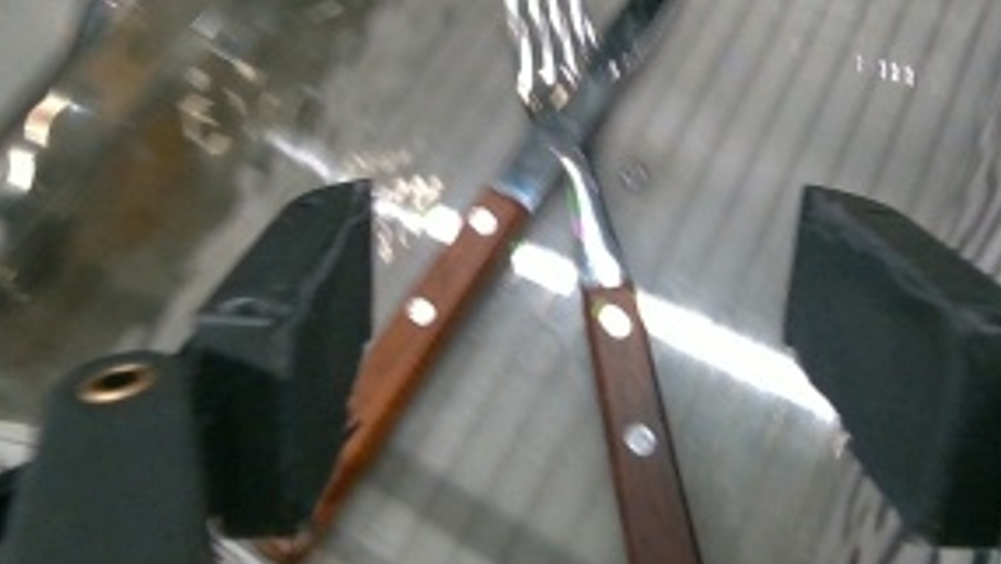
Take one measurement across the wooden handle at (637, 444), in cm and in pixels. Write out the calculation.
Real size ≈ 1.3 cm
Endpoints: (611, 451), (669, 437)
Apparent size = √((669 - 611)² + (451 - 437)²) = 60 px
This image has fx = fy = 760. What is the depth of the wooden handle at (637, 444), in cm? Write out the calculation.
Distance = focal length × real size / apparent size = 760 × 1.3 / 60 = 16.5 cm
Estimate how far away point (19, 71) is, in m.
0.248
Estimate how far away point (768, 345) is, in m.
0.183
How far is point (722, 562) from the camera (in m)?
0.164
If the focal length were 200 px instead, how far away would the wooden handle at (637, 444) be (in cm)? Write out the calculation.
Distance = focal length × real size / apparent size = 200 × 1.3 / 60 = 4.3 cm
